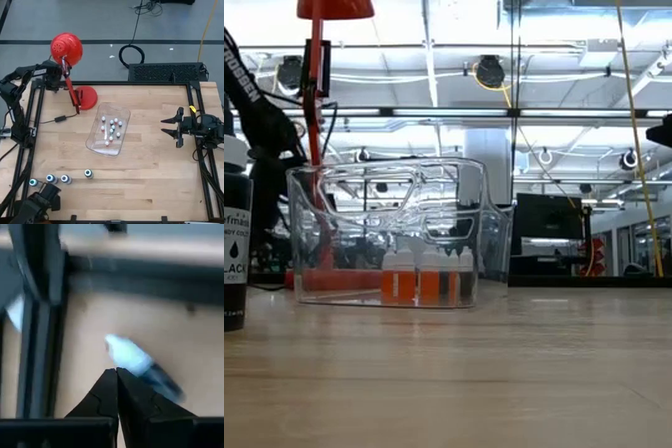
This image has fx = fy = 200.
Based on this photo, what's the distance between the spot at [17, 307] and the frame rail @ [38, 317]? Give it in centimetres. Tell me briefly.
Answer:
Straight line: 1.7 centimetres.
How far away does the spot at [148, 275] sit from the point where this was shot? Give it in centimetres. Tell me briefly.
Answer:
Estimated at 10.2 centimetres.
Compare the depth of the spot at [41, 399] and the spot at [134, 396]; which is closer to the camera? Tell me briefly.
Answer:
The spot at [134, 396] is closer to the camera.
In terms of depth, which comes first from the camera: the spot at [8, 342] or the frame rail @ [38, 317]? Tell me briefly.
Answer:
The frame rail @ [38, 317], I think.
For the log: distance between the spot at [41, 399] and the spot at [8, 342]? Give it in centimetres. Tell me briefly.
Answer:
Best guess: 5.7 centimetres.
